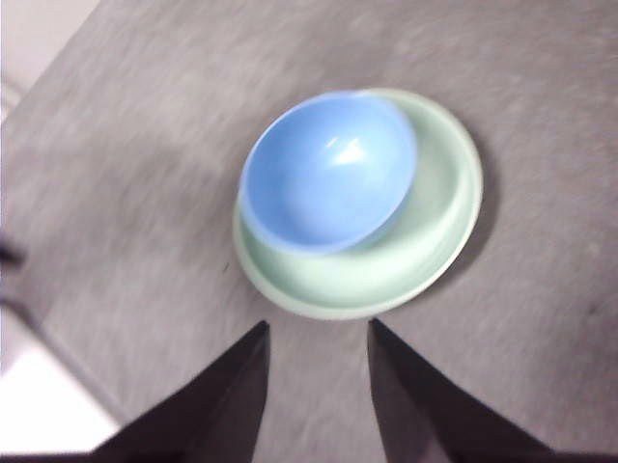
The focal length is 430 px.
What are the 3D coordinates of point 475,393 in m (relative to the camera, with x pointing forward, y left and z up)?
(0.278, -0.101, -0.104)

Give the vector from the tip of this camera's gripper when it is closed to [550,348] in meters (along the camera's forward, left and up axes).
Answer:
(0.149, -0.145, -0.044)

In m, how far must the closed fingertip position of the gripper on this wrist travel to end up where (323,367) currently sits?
0.213

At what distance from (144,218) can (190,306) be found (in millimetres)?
121

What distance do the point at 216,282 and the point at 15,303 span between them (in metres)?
0.251

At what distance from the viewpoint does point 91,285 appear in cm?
44.0

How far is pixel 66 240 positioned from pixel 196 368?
0.236 meters

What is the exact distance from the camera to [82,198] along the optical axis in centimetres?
49.7

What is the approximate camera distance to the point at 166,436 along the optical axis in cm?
7.0

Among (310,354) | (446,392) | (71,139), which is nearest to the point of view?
(446,392)

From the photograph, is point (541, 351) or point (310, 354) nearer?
point (541, 351)

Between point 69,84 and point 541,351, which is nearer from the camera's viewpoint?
point 541,351

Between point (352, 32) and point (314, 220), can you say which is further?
point (352, 32)

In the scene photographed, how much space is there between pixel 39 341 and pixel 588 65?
1.812ft

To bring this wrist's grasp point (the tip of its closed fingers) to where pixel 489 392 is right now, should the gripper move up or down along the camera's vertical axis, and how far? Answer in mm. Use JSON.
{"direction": "down", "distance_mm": 72}

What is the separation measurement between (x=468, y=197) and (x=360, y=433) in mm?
183

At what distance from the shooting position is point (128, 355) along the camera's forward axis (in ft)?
1.279

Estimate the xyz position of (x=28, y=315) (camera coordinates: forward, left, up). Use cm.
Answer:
(45.5, 30.0, -9.0)

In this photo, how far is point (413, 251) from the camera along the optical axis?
1.062ft

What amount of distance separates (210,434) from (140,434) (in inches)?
0.44

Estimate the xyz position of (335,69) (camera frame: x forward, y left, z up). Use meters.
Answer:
(0.437, -0.019, 0.161)

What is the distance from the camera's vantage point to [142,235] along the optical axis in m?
0.441

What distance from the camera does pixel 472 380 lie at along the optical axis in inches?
11.07

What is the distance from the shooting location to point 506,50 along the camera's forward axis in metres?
0.372

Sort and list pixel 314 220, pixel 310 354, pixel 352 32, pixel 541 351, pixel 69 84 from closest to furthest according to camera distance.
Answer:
pixel 541 351
pixel 310 354
pixel 314 220
pixel 352 32
pixel 69 84

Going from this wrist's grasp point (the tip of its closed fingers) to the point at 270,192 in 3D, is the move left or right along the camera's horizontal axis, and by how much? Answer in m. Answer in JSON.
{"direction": "left", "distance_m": 0.039}

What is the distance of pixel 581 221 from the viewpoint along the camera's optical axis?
0.295 metres
